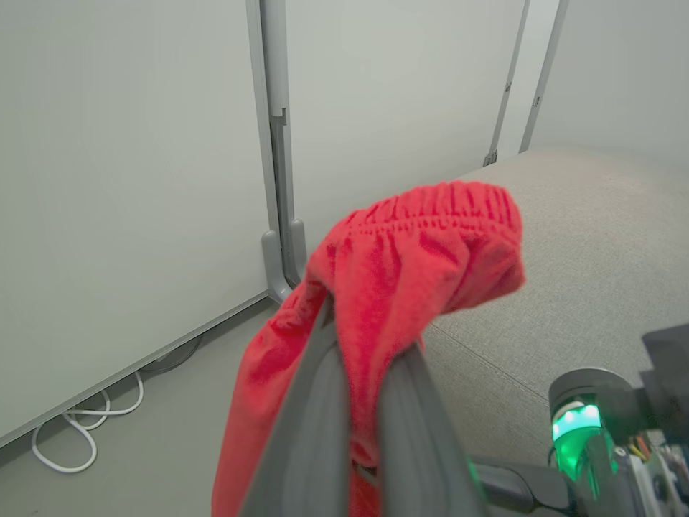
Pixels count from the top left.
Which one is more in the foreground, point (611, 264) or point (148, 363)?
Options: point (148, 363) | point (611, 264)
point (611, 264)
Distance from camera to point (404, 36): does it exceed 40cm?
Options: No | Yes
Yes
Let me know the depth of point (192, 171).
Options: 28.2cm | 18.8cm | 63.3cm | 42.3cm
63.3cm
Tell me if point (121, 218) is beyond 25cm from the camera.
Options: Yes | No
Yes
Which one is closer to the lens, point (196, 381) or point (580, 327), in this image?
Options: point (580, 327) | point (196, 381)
point (580, 327)
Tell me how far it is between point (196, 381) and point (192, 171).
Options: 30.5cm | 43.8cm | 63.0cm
43.8cm
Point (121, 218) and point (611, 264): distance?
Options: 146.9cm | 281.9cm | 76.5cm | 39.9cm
76.5cm
